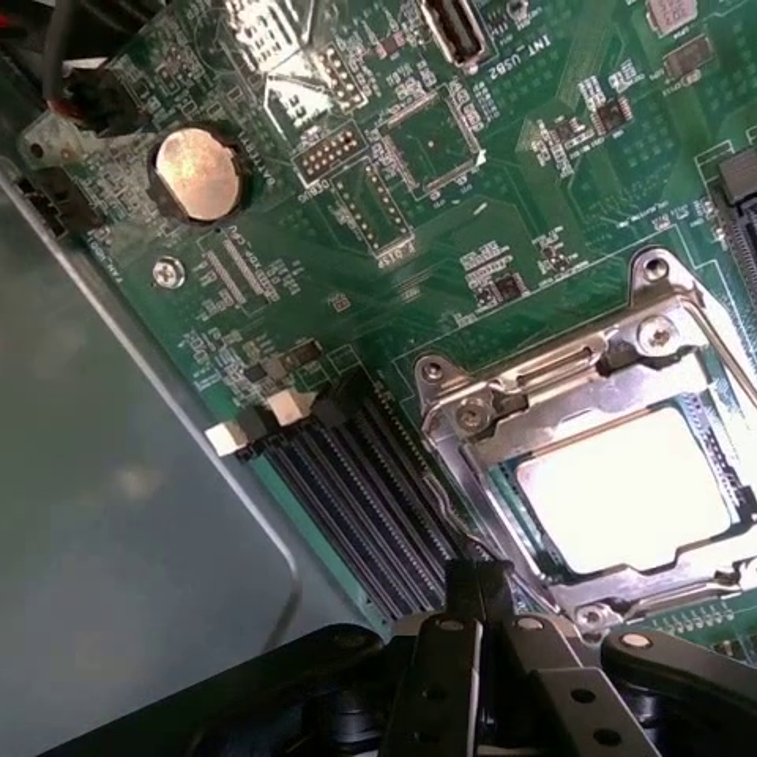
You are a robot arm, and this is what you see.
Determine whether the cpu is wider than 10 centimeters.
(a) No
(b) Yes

a

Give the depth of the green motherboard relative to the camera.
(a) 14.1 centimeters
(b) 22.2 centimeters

a

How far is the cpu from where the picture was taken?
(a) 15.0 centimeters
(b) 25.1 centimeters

a

